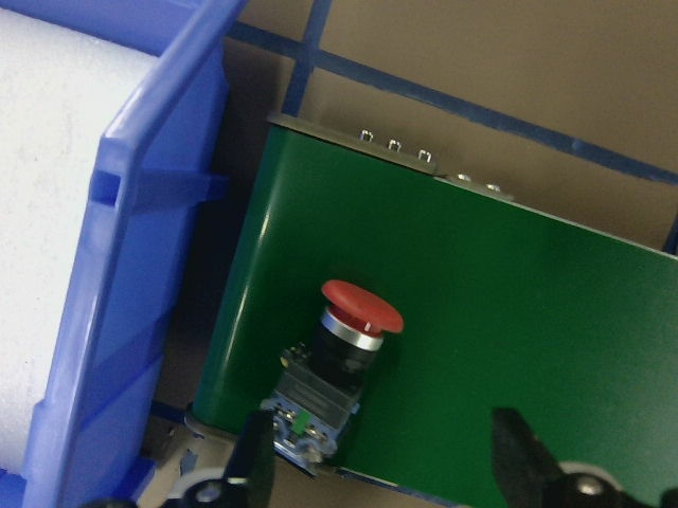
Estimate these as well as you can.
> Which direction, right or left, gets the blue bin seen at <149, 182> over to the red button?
Right
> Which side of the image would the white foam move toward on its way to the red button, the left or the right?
Right
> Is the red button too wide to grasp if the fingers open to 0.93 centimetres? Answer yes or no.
Yes
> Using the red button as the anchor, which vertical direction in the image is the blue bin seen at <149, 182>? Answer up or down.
Up
